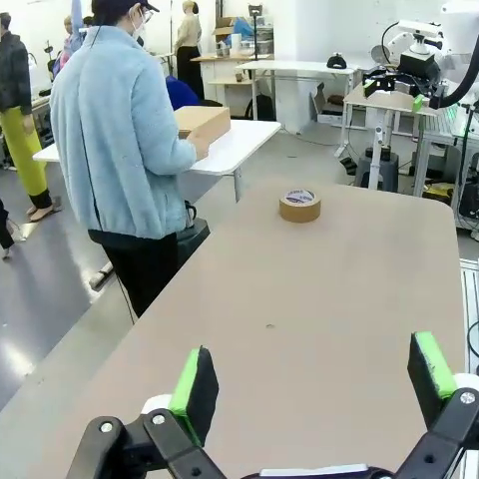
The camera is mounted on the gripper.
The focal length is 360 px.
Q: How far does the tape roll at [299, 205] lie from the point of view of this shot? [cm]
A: ~91.5 cm
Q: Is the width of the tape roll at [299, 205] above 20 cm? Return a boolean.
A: False
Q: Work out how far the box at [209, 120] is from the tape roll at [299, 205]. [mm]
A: ~690 mm
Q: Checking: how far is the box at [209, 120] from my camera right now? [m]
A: ~1.366 m
